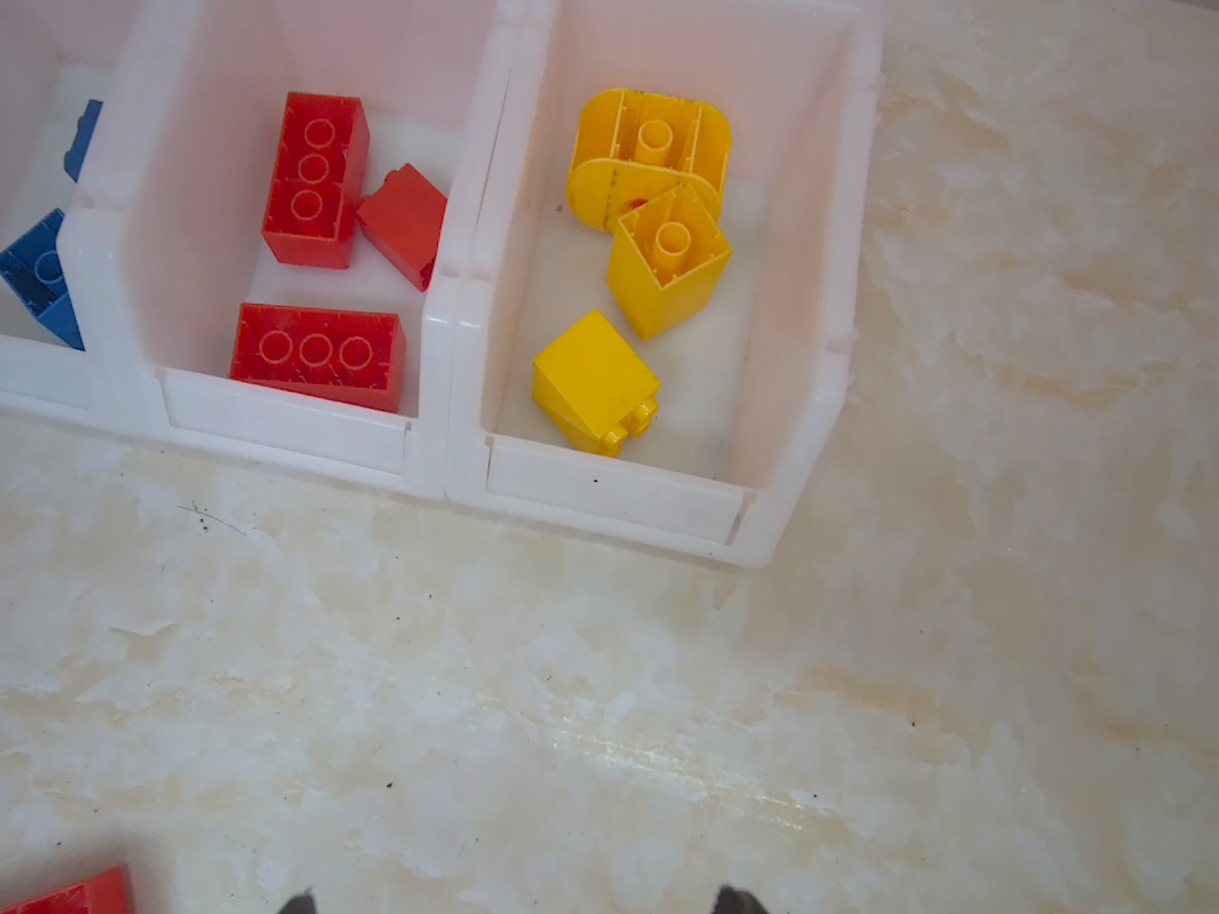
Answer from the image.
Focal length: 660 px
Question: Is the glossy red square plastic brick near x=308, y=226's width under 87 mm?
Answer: yes

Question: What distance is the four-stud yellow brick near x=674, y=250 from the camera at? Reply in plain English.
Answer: In camera coordinates, the four-stud yellow brick near x=674, y=250 has a depth of 255 mm.

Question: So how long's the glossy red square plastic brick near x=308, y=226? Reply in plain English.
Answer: The real-world length of the glossy red square plastic brick near x=308, y=226 comes to approximately 70 mm.

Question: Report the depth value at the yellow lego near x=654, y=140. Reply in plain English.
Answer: Seen from the camera, the yellow lego near x=654, y=140 lies at a depth of 260 mm.

